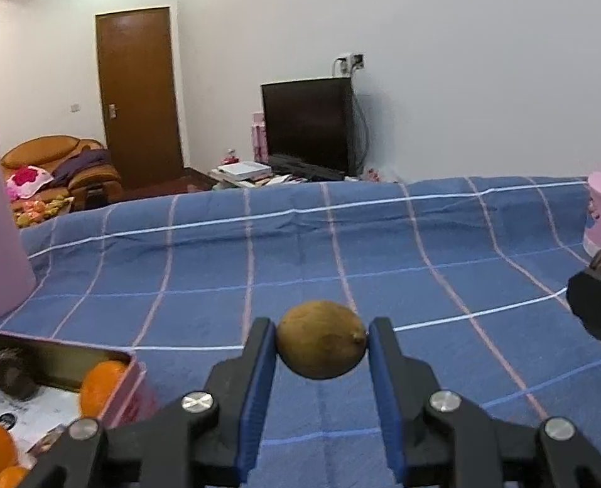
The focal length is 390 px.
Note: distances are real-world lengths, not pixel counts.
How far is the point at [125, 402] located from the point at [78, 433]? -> 12.7 centimetres
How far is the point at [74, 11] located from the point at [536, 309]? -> 463.0 centimetres
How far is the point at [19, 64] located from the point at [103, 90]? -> 107.9 centimetres
